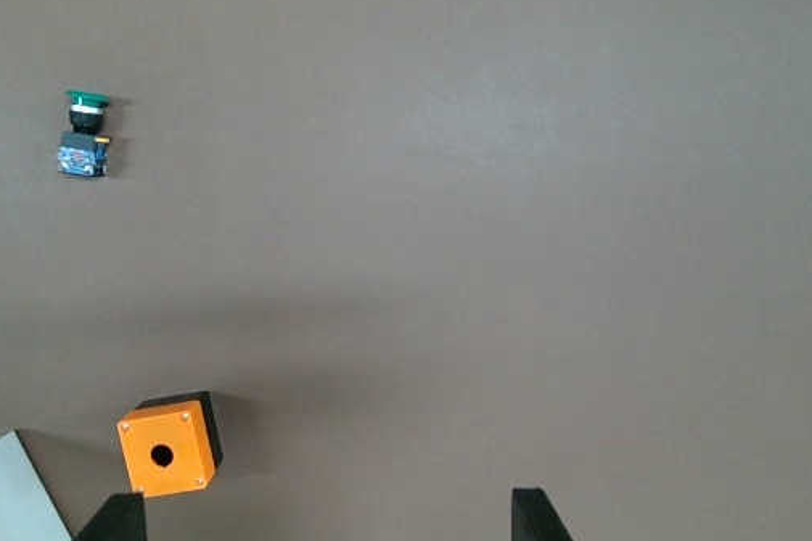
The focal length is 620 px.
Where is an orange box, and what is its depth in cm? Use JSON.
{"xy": [168, 437], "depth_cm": 57.9}
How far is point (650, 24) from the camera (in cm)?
58.0
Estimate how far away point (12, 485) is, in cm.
60.4
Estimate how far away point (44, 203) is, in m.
0.618
